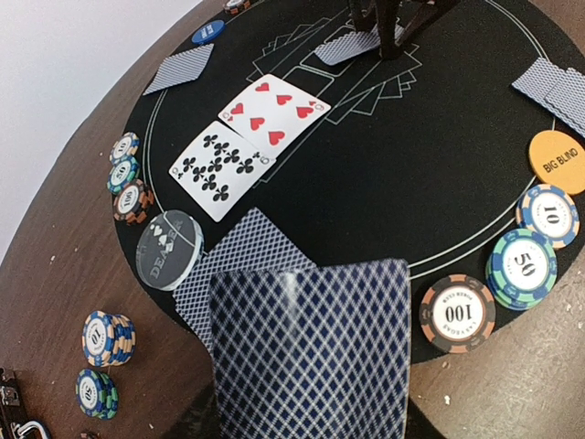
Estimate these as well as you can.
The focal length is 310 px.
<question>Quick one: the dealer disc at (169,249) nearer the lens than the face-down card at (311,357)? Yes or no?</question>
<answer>No</answer>
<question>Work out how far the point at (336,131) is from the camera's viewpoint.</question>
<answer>21.0 cm</answer>
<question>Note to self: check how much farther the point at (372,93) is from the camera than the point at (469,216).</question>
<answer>5.4 cm</answer>
